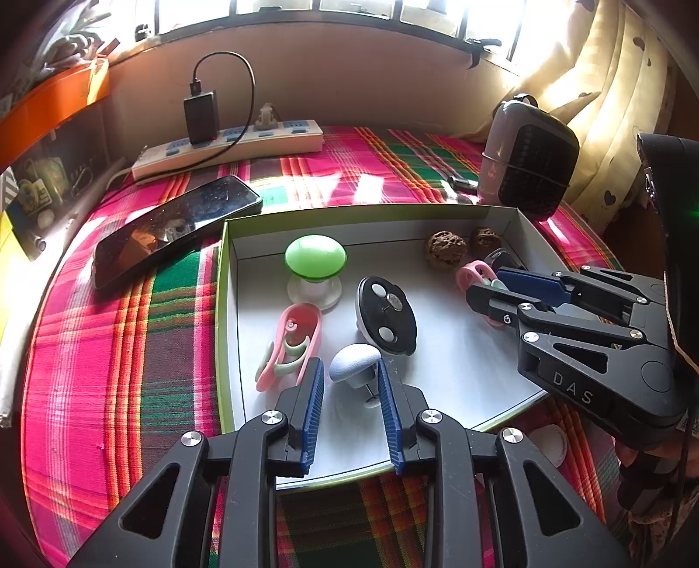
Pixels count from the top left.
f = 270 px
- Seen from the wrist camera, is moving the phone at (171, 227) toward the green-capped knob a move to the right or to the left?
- Right.
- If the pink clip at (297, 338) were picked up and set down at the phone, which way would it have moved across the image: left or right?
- Left.
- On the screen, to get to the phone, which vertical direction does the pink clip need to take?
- Up.
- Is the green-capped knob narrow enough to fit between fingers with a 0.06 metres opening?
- Yes.
